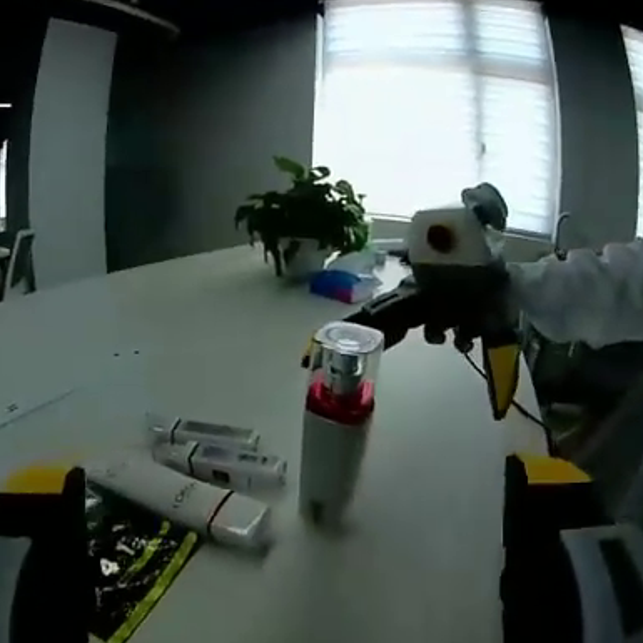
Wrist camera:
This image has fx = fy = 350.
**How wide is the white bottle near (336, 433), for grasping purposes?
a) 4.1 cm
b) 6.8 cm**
a

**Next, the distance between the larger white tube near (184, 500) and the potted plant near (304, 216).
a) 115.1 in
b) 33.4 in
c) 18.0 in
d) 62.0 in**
b

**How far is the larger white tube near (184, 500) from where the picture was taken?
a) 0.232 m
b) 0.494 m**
a

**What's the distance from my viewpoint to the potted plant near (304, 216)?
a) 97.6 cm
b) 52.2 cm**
a

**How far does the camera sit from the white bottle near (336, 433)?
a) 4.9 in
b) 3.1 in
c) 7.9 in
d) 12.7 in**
c

